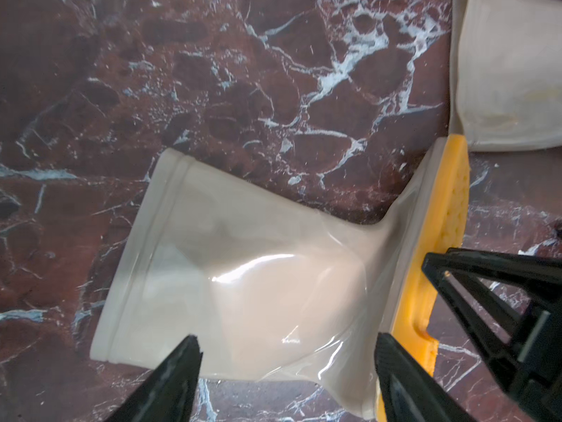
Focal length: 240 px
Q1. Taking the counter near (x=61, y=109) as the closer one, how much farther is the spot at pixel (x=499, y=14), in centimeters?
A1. 5.2

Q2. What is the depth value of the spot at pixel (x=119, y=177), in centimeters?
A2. 20.1

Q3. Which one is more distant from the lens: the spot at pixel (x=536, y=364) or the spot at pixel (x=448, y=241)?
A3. spot at pixel (x=448, y=241)

